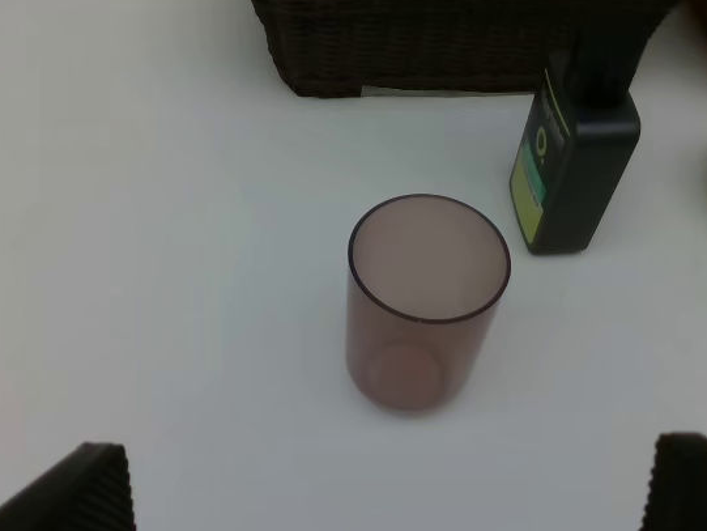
Tell me whether the surface at 699,368 is closer to the camera than the upright translucent mauve plastic cup located at 422,326. Format: JSON Answer: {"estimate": false}
Give me the depth of the surface at 480,161. Use cm. Format: JSON Answer: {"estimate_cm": 52.8}
Distance of the surface at 318,429 from the lens in cm? Format: JSON Answer: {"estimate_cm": 39.5}
How far is the surface at 170,16 away from the upright translucent mauve plastic cup located at 422,326 in cm? Format: JSON Answer: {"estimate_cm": 39.8}
